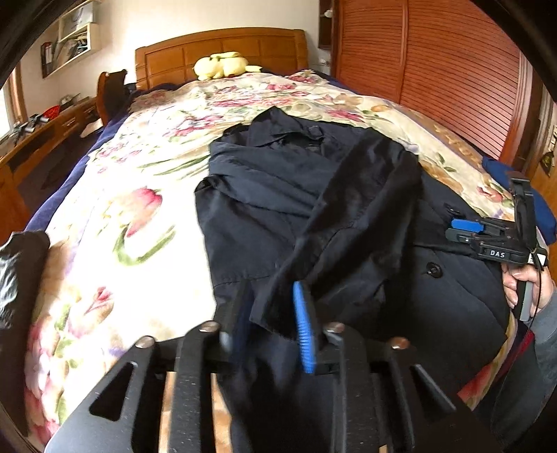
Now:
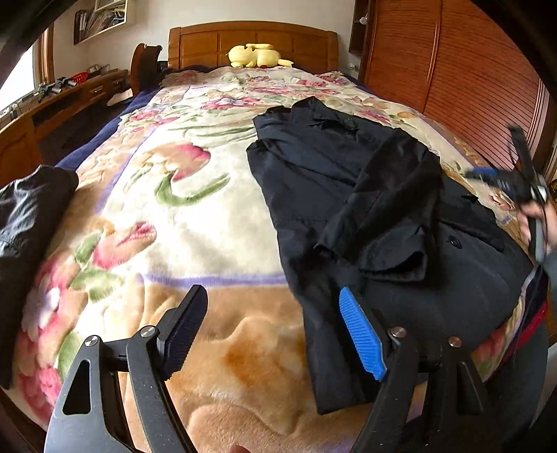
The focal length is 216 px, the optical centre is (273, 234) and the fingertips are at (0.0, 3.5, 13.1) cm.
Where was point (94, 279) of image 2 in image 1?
[70, 348]
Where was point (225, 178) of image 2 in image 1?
[172, 230]
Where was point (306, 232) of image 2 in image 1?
[241, 300]
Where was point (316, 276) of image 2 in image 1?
[246, 358]
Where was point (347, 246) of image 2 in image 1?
[280, 316]
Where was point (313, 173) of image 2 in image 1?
[262, 211]
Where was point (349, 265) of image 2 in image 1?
[283, 340]
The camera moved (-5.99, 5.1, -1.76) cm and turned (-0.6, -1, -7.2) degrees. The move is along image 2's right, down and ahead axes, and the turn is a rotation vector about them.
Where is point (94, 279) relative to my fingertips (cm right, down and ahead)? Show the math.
In image 1: (70, 348)
Lens distortion: too large to triangulate
Depth ≈ 15.2 cm
Right of the camera ≈ -17.4 cm
Down from the camera ≈ 4.3 cm
Offset = (right, down, depth) − fingertips = (-17.4, 4.3, 15.2) − (0.0, 3.5, 13.1) = (-17.4, 0.8, 2.1) cm
Would closing now pinch that exact spot? no
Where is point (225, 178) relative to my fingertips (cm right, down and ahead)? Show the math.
In image 1: (172, 230)
Lens distortion: too large to triangulate
Depth ≈ 28.2 cm
Right of the camera ≈ -6.6 cm
Down from the camera ≈ -7.7 cm
Offset = (right, down, depth) − fingertips = (-6.6, -7.7, 28.2) − (0.0, 3.5, 13.1) = (-6.6, -11.2, 15.1) cm
Would closing now pinch that exact spot? no
